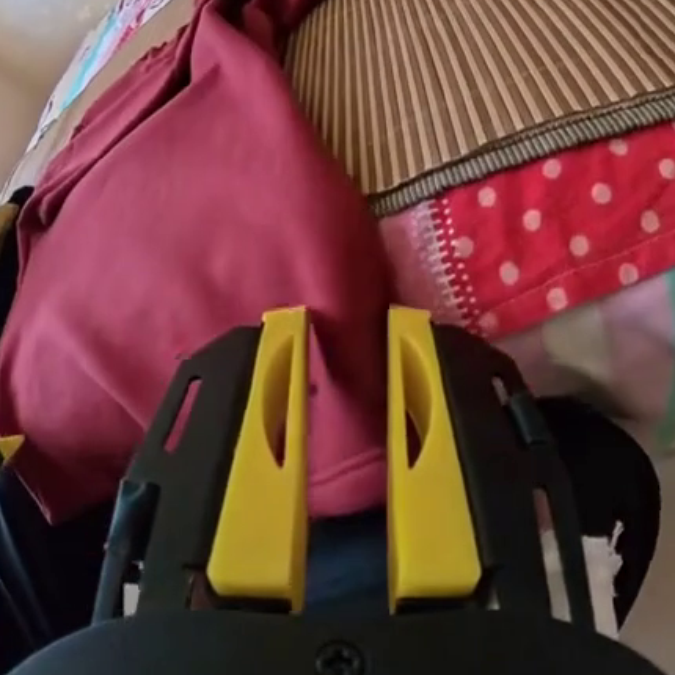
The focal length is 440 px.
depth of the spot at pixel (x=573, y=151) relative to the spot at pixel (x=427, y=556), how much more
[A] 29.0 centimetres [B] 6.3 centimetres [C] 13.5 centimetres
=> C
Please compare the spot at pixel (x=151, y=16) and the spot at pixel (x=467, y=135) and say which is nearer to the camera.
[A] the spot at pixel (x=151, y=16) [B] the spot at pixel (x=467, y=135)
=> B
How far away does the spot at pixel (x=507, y=327) sit from the point where this was shot?
[A] 44.4 centimetres [B] 22.0 centimetres
=> B
checking depth order, the spot at pixel (x=503, y=10) or the spot at pixel (x=496, y=553) nearer the camera?
[A] the spot at pixel (x=496, y=553) [B] the spot at pixel (x=503, y=10)
=> A
Can you estimate how far the spot at pixel (x=467, y=135) is from the spot at pixel (x=503, y=10)?
[A] 27.0 centimetres [B] 13.8 centimetres [C] 7.0 centimetres [D] 3.6 centimetres
=> B
In the actual world, the spot at pixel (x=573, y=151) is how far from the spot at pixel (x=496, y=553)?
[A] 21.3 centimetres [B] 44.5 centimetres [C] 4.9 centimetres [D] 10.2 centimetres
=> A
How far off is the spot at pixel (x=427, y=556) from the spot at pixel (x=507, y=327)?
[A] 12.6 centimetres [B] 17.7 centimetres [C] 8.9 centimetres [D] 6.3 centimetres
=> B
